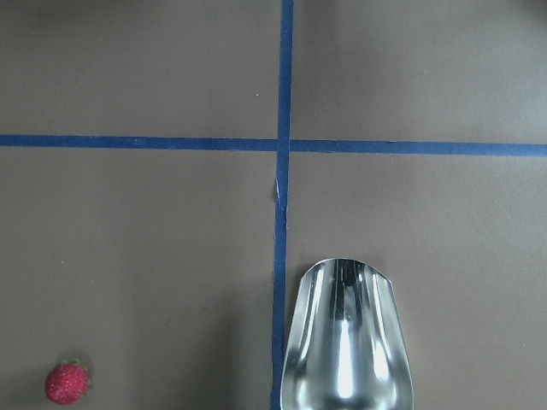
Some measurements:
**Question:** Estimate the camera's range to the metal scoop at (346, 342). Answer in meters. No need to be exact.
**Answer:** 0.31 meters

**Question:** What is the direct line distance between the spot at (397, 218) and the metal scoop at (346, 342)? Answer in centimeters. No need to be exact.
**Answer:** 11 centimeters

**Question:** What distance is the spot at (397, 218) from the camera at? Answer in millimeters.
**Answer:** 325 millimeters

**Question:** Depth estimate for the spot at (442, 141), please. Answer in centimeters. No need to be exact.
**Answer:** 32 centimeters

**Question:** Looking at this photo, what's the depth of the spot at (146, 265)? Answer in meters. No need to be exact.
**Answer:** 0.33 meters

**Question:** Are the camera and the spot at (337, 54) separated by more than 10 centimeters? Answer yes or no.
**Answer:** yes

